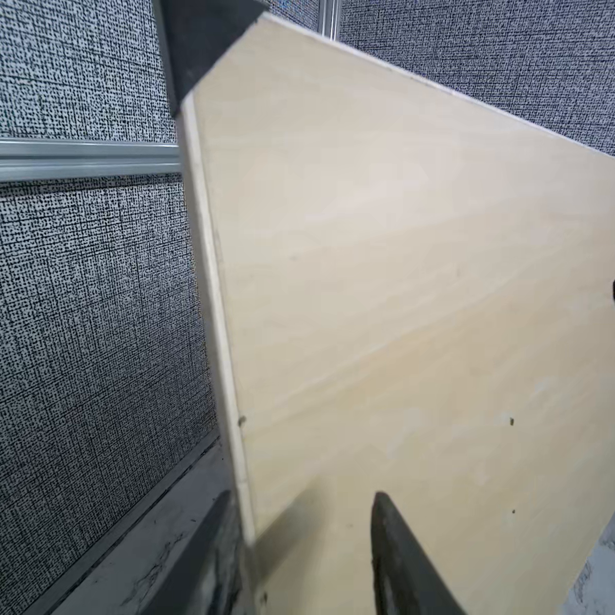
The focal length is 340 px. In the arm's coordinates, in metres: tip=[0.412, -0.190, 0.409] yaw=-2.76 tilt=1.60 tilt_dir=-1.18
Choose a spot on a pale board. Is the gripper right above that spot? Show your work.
Pale board: pixel (409, 231)
Where the gripper would land: (297, 506)
Offset right in the image ≈ 0.039 m
Offset up in the image ≈ 0.064 m
Image right, in the arm's axes = (cos(yaw), sin(yaw)) = (cos(-2.76), sin(-2.76)) = (-0.928, -0.372)
Image up, in the arm's axes = (-sin(yaw), cos(yaw)) = (0.372, -0.928)
Move = offset right × image right + offset up × image up = 0.039 × (-0.928, -0.372) + 0.064 × (0.372, -0.928) = (-0.012, -0.074) m
Goal = tip + move = (0.412, -0.190) + (-0.012, -0.074) = (0.400, -0.264) m
Distance to move = √((-0.012)² + (-0.074)²) = 0.075 m
Lined up (within 0.02 m)? 0.075 ≥ 0.02, so no
